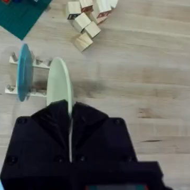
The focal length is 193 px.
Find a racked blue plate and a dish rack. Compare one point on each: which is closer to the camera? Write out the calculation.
Racked blue plate: pixel (23, 71), depth ≈ 33.9 cm
Dish rack: pixel (38, 94), depth ≈ 43.8 cm
Depths: 33.9 < 43.8
Closer to the camera: racked blue plate
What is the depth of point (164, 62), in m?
0.520
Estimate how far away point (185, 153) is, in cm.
51.3
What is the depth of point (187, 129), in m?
0.519
